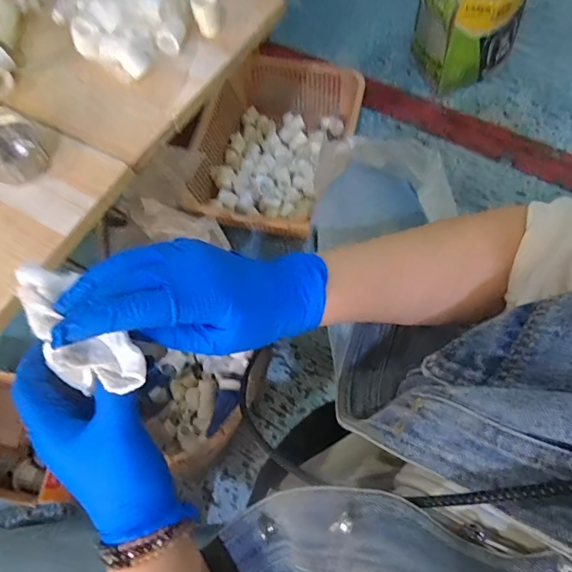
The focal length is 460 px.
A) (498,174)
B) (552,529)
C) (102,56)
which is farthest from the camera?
(498,174)

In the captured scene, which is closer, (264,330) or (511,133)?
(264,330)

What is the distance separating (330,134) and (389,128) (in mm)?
156

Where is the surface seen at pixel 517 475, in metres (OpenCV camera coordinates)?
(0.096, 0.078, 0.177)

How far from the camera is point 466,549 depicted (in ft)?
0.58

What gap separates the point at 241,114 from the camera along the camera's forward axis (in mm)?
1199

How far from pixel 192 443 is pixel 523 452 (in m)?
0.74

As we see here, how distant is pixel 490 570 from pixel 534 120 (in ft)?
4.00

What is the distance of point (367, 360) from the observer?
376 millimetres

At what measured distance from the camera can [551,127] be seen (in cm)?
111.4

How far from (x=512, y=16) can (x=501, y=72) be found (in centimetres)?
19.7

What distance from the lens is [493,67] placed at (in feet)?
3.87

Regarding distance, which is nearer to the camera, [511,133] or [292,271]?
[292,271]

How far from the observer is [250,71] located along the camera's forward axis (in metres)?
1.18

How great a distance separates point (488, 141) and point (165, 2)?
0.82 m

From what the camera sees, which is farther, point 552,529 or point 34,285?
point 34,285

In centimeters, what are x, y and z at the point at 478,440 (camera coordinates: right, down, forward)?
(8.4, 6.8, 19.0)

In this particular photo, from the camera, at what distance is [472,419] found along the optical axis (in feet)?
0.64

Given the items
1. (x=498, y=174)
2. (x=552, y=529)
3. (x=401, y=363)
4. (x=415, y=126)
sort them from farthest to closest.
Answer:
(x=415, y=126) > (x=498, y=174) > (x=401, y=363) > (x=552, y=529)

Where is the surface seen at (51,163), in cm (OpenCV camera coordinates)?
(-26.9, -14.0, 56.1)

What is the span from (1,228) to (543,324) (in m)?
0.54

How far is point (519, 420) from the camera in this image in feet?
0.59

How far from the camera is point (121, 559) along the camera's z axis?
0.25 m
